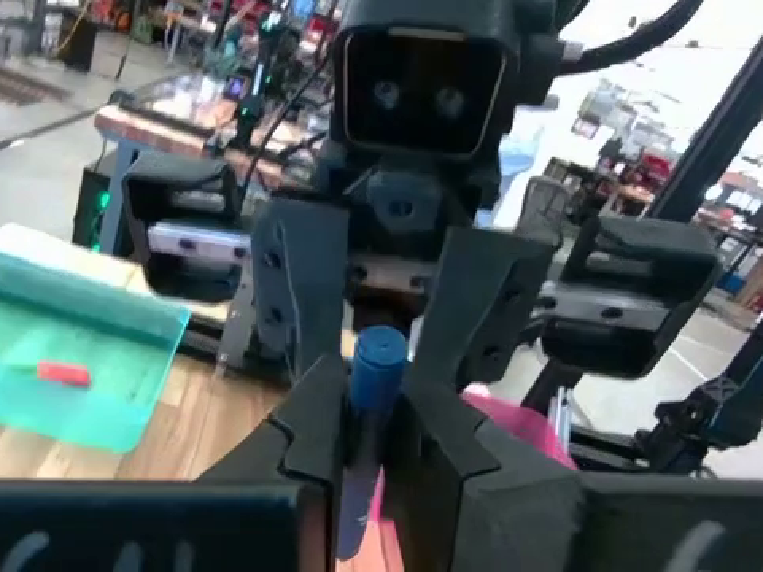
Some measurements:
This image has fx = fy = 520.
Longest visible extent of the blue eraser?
14 mm
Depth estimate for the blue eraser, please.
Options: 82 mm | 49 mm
82 mm
